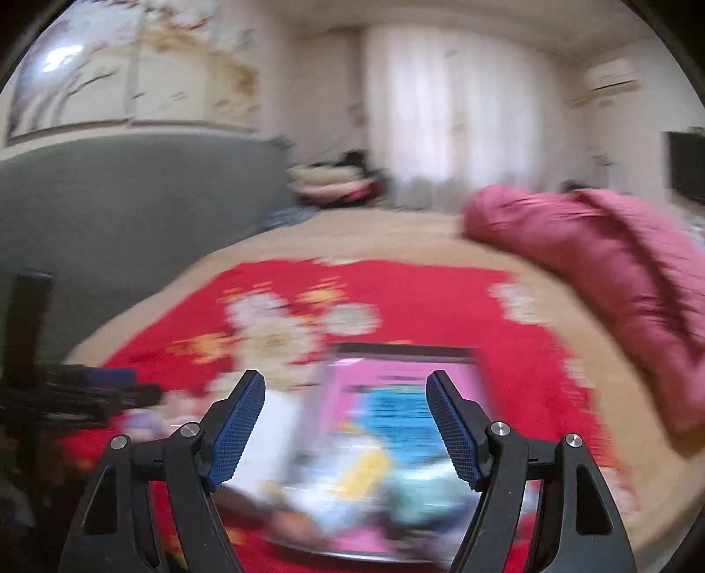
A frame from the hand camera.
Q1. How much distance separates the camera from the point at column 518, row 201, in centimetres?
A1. Its depth is about 90.1 centimetres.

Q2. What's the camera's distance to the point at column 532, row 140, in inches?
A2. Roughly 81.3 inches from the viewpoint.

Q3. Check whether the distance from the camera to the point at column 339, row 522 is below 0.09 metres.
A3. Nope

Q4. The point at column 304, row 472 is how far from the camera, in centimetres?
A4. Roughly 20.7 centimetres from the viewpoint.

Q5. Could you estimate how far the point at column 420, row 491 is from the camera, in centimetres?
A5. Around 17.6 centimetres.

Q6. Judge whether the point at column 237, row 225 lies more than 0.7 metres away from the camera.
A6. Yep

